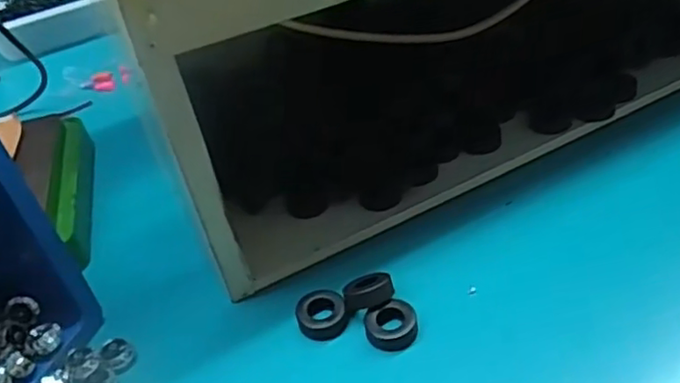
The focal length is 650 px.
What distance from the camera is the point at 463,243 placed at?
0.549 metres

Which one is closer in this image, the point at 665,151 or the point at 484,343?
the point at 484,343

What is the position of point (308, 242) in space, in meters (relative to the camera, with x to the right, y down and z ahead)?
(-0.027, 0.044, 0.564)

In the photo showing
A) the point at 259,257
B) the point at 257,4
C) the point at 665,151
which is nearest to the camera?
the point at 257,4

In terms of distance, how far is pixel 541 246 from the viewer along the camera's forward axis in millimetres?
539

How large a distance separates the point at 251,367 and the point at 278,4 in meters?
0.259

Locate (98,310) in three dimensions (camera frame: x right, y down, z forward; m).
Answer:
(-0.195, 0.096, 0.527)

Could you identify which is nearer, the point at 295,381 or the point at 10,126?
the point at 295,381

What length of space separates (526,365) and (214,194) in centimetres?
25.1

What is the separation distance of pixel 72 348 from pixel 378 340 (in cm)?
23.1

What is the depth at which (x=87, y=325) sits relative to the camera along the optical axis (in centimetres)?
51.2

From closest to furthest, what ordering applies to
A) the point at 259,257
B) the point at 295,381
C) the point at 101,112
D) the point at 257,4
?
1. the point at 257,4
2. the point at 295,381
3. the point at 259,257
4. the point at 101,112

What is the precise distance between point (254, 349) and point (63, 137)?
36.4 centimetres

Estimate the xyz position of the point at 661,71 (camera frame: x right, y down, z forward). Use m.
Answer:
(0.375, -0.140, 0.762)

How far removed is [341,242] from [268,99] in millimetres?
325

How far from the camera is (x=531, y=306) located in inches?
19.26

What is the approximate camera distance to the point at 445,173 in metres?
0.618

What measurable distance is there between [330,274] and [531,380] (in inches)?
6.85

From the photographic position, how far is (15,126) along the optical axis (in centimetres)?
67.4

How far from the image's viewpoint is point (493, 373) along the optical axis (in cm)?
46.1

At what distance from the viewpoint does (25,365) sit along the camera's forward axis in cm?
47.3

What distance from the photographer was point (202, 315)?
52.3cm

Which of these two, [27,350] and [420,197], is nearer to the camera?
[27,350]
